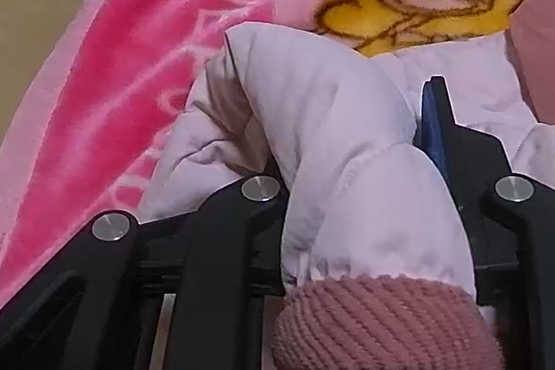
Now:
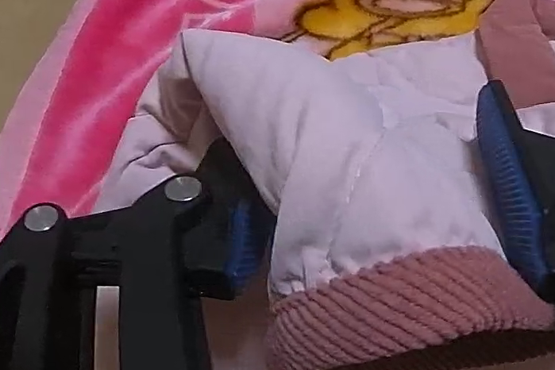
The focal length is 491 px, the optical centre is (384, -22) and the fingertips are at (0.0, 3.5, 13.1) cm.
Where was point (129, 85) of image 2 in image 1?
[141, 85]
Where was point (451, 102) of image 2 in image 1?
[481, 107]
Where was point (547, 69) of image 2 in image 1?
out of view
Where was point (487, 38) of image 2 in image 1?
[518, 39]
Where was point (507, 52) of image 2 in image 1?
[538, 54]
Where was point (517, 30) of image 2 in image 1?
[549, 32]
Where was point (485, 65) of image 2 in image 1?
[516, 68]
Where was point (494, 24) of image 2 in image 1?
[525, 25]
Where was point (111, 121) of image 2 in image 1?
[122, 122]
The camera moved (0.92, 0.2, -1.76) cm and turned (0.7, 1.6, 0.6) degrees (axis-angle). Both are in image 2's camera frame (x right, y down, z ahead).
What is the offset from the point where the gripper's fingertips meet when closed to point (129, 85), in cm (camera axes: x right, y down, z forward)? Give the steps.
In image 1: (141, 85)
Lens distortion: too large to triangulate
Depth by eye: about 31.9 cm
Right of the camera: about -18.7 cm
Down from the camera: about 7.8 cm
Offset = (right, down, depth) - fingertips = (-18.7, 7.8, 31.9) - (0.0, 3.5, 13.1) = (-18.7, 4.3, 18.8) cm
Would the fingertips close on that exact spot? no
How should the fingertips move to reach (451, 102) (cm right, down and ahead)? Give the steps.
In image 1: (481, 107)
Lens distortion: too large to triangulate
Depth by eye: about 31.2 cm
Right of the camera: about 4.4 cm
Down from the camera: about 8.1 cm
Offset = (right, down, depth) - fingertips = (4.4, 8.1, 31.2) - (0.0, 3.5, 13.1) = (4.4, 4.6, 18.1) cm
Would the fingertips close on that exact spot? no
